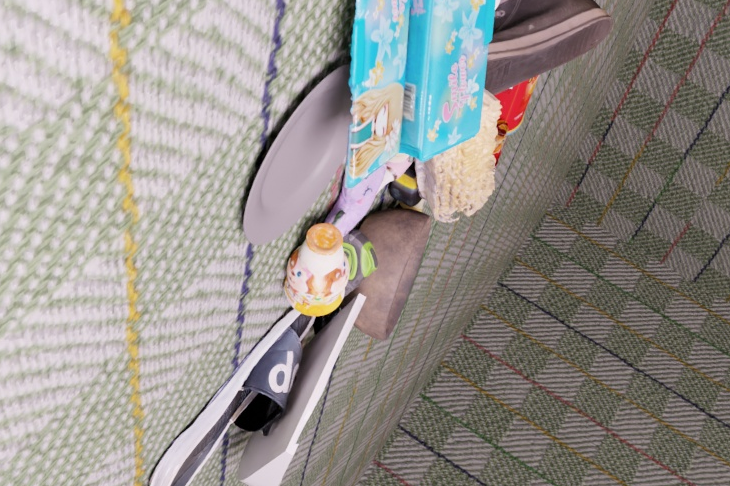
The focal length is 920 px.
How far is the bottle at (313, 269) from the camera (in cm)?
91.5
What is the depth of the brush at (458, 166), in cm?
100.1
